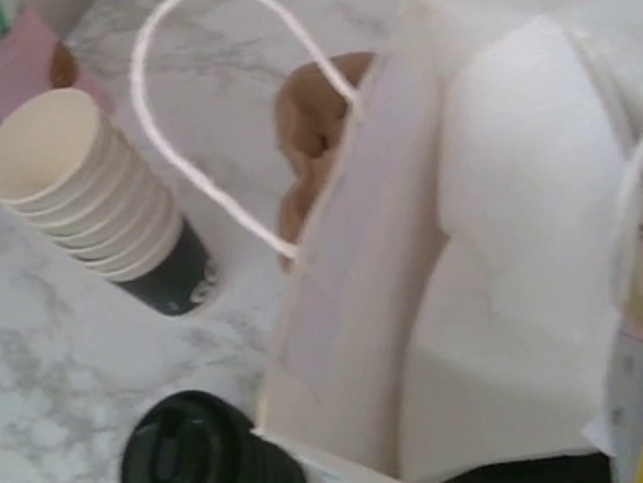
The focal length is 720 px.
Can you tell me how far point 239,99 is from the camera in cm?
71.1

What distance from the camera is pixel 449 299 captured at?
35.0cm

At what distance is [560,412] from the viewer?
315mm

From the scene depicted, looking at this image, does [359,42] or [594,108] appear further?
[359,42]

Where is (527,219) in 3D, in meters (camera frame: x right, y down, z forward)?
(0.095, -0.011, 0.338)

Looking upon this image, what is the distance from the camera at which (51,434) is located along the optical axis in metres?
0.585

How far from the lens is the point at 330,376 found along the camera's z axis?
286mm

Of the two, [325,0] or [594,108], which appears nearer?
[594,108]

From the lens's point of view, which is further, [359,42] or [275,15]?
[275,15]

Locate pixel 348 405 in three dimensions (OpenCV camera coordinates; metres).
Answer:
(0.011, 0.066, 0.297)

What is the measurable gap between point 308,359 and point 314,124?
0.348 metres

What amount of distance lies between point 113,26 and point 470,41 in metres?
0.640

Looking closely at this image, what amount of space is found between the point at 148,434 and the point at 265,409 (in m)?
0.216

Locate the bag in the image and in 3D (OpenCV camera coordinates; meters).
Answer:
(481, 234), at (0.077, -0.004, 0.351)

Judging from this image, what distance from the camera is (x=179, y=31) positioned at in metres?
0.802

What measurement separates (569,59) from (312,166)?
25.2cm

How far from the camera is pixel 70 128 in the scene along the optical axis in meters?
0.463

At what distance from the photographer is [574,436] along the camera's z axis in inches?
12.01
